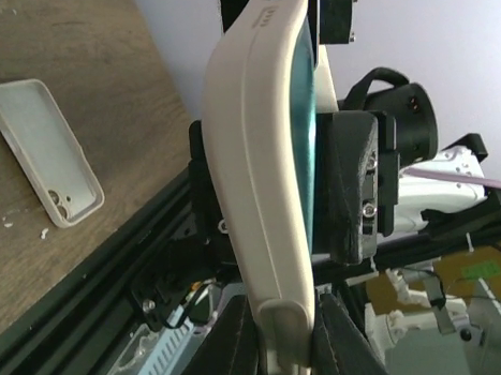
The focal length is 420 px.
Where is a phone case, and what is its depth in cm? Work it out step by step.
Location: (27, 116)
Opposite edges: (8, 83), (85, 216)
Size in the image = √((85 - 8)² + (216 - 83)²) = 154 px
True size ≈ 15.4 cm
Distance from the camera = focal length × true size / size in the image = 420 × 15.4 / 154 = 42.0 cm
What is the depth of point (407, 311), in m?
1.435
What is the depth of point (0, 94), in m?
0.398
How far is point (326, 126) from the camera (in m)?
0.175
